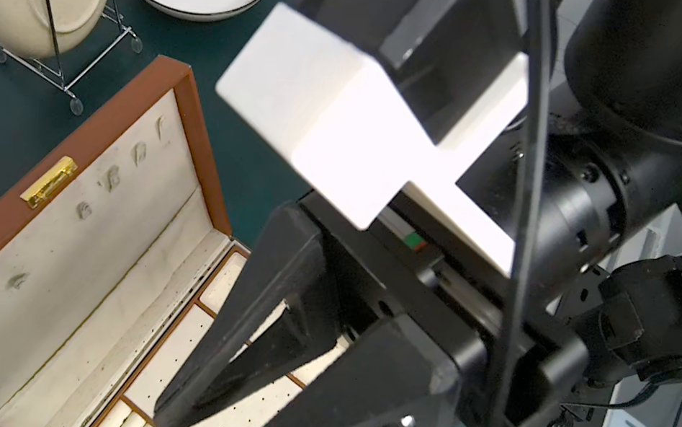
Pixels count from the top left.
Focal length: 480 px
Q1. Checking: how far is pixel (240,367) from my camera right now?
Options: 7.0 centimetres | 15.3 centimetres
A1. 15.3 centimetres

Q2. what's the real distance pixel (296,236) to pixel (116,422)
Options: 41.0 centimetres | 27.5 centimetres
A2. 27.5 centimetres

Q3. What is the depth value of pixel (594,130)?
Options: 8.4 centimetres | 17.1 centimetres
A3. 17.1 centimetres

